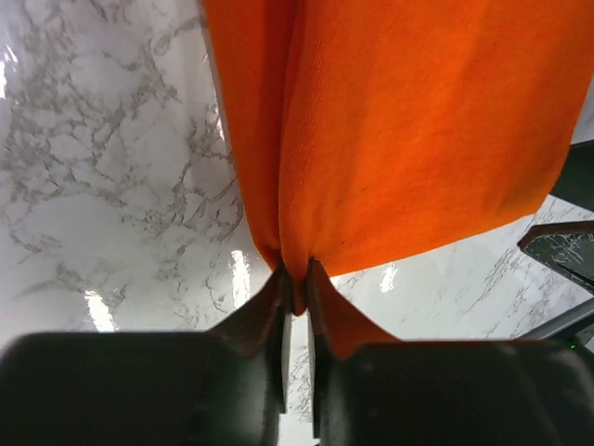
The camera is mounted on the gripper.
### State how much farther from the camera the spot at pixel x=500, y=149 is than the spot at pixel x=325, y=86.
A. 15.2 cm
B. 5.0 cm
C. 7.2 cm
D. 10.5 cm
B. 5.0 cm

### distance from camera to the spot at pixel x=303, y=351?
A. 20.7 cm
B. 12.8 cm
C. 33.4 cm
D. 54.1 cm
A. 20.7 cm

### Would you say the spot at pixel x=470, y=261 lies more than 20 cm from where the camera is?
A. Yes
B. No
A. Yes

